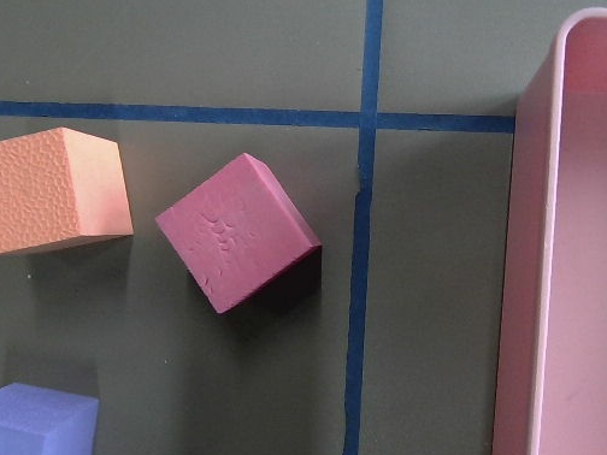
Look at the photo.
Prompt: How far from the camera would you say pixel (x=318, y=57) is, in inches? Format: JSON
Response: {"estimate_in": 13.5}

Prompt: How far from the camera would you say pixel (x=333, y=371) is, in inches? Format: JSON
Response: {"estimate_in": 13.6}

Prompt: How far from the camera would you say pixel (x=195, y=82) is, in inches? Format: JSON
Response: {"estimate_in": 13.9}

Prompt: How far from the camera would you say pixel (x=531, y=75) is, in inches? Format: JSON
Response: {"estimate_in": 12.8}

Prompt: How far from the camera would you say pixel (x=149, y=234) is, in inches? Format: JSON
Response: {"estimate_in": 14.1}

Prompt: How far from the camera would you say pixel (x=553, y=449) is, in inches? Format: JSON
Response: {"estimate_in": 12.8}

